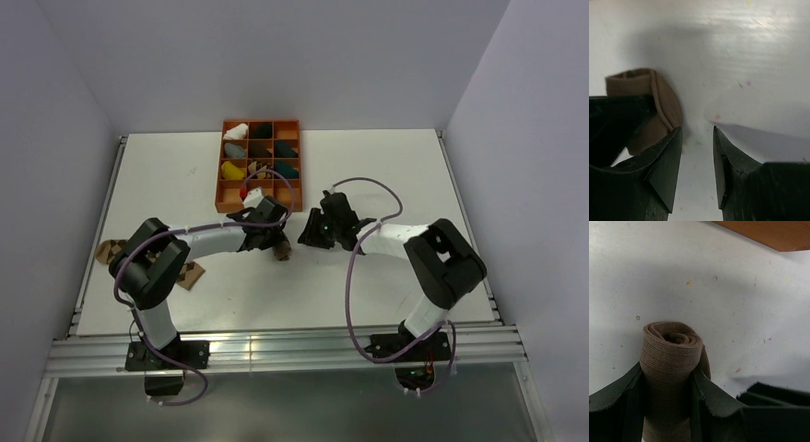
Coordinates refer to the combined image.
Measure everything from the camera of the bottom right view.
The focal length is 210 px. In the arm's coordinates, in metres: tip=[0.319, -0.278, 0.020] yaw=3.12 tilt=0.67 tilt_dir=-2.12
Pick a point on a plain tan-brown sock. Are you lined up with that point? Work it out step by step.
Plain tan-brown sock: pixel (669, 366)
Spot straight below the gripper: (668, 365)
Gap right in the picture ≈ -0.010 m
Gap up in the picture ≈ 0.015 m
Picture right, in the arm's axes = (cos(yaw), sin(yaw)) = (cos(3.12), sin(3.12)) = (-1.000, 0.022)
Picture up, in the arm's axes = (-sin(yaw), cos(yaw)) = (-0.022, -1.000)
Move = gap right × picture right + gap up × picture up = -0.010 × (-1.000, 0.022) + 0.015 × (-0.022, -1.000) = (0.010, -0.015) m
Target = tip + move = (0.319, -0.278) + (0.010, -0.015) = (0.329, -0.293) m
Distance to move = √(0.010² + (-0.015)²) = 0.018 m
Lined up (within 0.02 m)? 0.018 < 0.02, so yes
